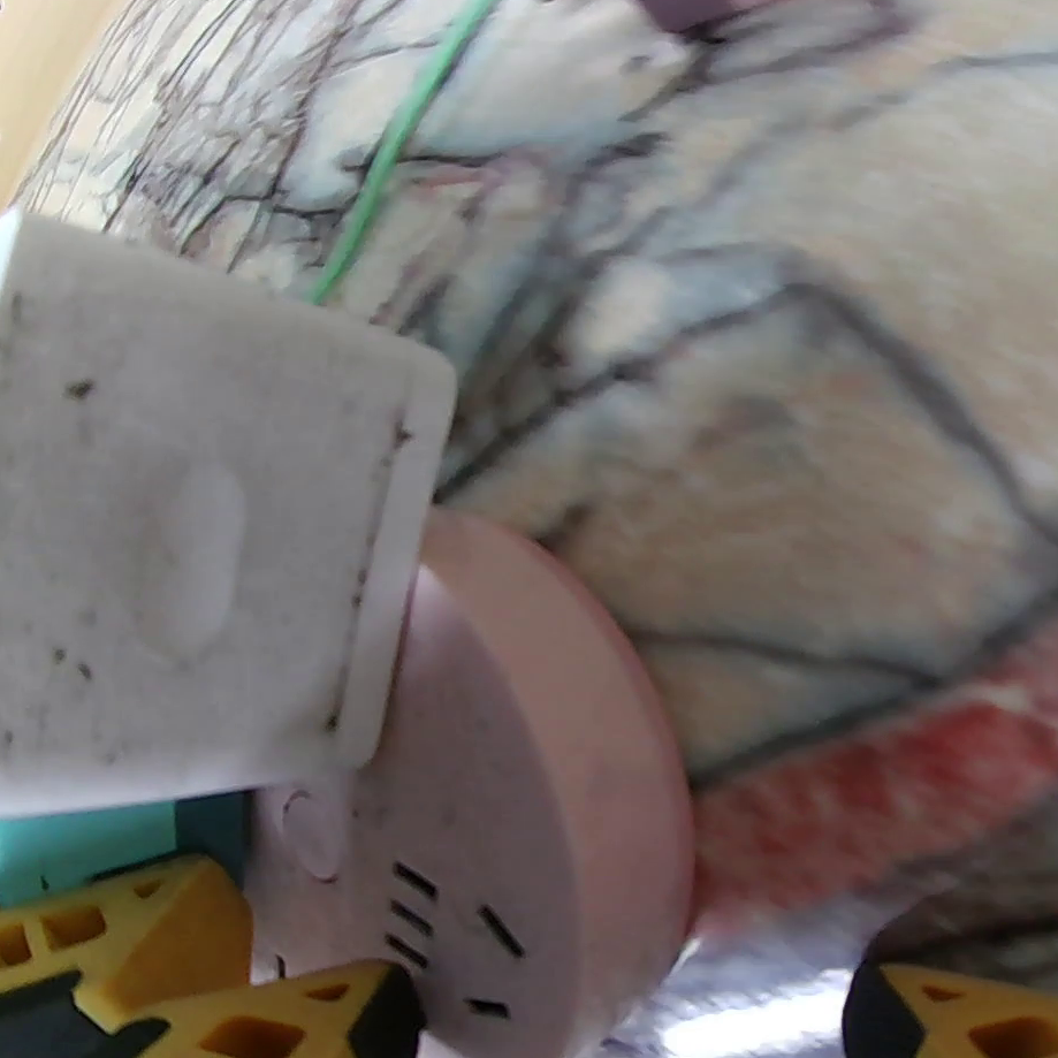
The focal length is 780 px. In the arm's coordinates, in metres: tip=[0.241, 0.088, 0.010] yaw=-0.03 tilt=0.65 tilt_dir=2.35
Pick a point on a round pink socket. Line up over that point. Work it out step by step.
Round pink socket: at (530, 794)
Spot straight below the gripper: (659, 945)
Gap right in the picture ≈ -0.009 m
Gap up in the picture ≈ 0.024 m
Picture right, in the arm's axes = (cos(yaw), sin(yaw)) = (cos(-0.03), sin(-0.03)) = (1.000, -0.030)
Picture up, in the arm's axes = (-sin(yaw), cos(yaw)) = (0.030, 1.000)
Move = gap right × picture right + gap up × picture up = -0.009 × (1.000, -0.030) + 0.024 × (0.030, 1.000) = (-0.008, 0.024) m
Target = tip + move = (0.241, 0.088) + (-0.008, 0.024) = (0.233, 0.112) m
Distance to move = √((-0.008)² + 0.024²) = 0.025 m
Already lined up (within 0.02 m)? 0.025 ≥ 0.02, so no
